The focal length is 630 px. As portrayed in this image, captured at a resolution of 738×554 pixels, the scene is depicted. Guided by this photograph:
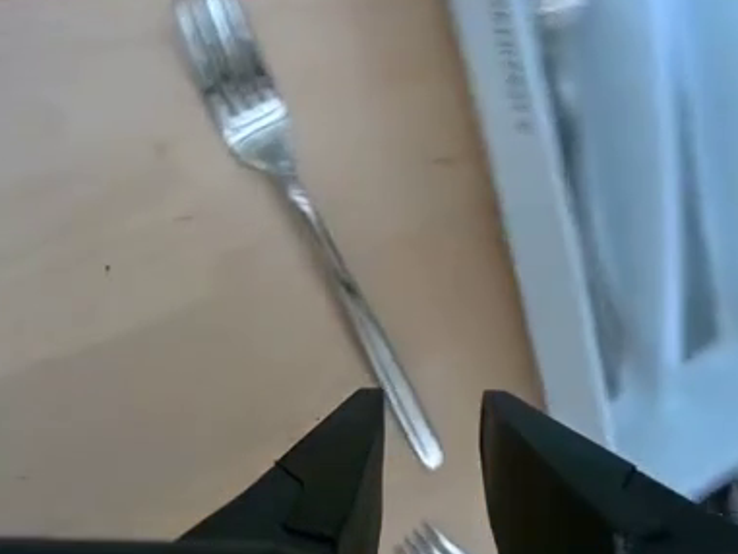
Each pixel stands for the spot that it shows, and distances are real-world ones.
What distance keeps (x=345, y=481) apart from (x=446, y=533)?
0.181m

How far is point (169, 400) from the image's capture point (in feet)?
0.619

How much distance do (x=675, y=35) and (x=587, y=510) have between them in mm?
241

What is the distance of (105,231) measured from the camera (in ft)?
0.585

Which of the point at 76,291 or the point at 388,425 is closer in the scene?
the point at 76,291

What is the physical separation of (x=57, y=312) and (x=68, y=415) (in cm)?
3.0

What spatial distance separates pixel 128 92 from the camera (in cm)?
17.8

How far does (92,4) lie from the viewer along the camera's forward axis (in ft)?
0.567

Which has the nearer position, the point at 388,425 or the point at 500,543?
the point at 500,543

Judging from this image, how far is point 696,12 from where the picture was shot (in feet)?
0.820

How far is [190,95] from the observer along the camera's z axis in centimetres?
18.5

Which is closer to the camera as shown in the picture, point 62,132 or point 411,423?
point 62,132

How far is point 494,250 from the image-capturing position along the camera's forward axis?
0.232 metres

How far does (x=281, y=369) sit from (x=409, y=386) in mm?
47

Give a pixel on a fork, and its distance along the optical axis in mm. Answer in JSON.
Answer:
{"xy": [293, 200], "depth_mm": 199}

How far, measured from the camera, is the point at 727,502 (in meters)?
0.285

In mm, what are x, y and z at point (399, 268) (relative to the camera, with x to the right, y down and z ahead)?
(11, -3, 216)

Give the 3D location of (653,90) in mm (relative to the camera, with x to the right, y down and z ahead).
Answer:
(95, -62, 215)
